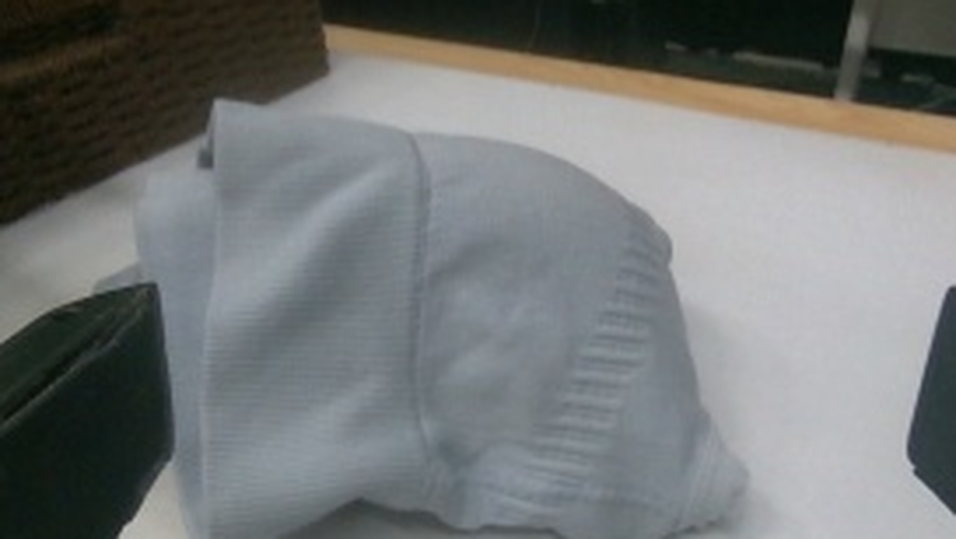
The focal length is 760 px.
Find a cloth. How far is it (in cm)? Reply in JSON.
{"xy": [456, 327], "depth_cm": 20.1}
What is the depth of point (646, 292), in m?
0.211
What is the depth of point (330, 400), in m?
0.187
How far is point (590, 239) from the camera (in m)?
0.210
